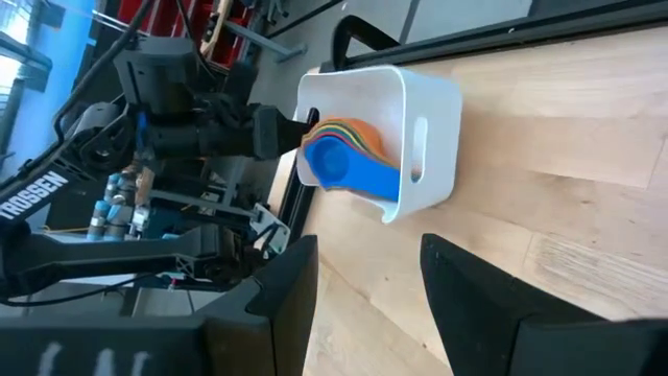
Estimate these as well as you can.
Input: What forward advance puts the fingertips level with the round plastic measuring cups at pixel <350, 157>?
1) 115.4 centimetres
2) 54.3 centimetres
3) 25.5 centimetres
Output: 3)
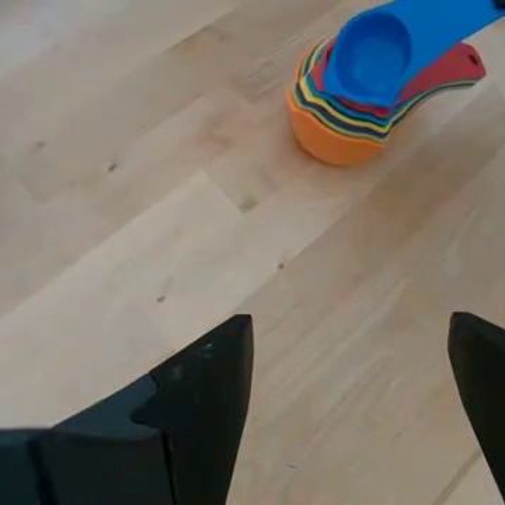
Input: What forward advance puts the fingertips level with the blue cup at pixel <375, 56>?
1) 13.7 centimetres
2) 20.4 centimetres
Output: 2)
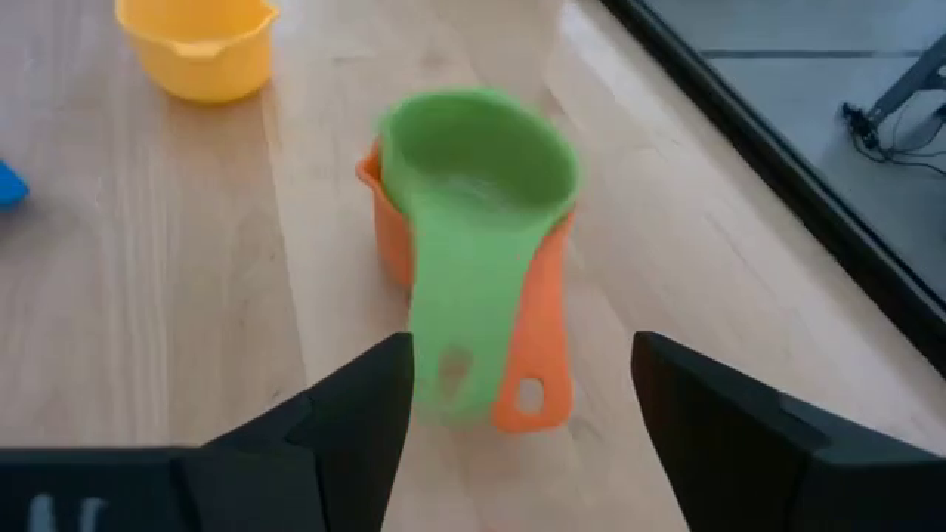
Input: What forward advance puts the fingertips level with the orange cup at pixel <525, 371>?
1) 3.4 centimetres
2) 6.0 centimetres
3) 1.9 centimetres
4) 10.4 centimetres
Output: 1)
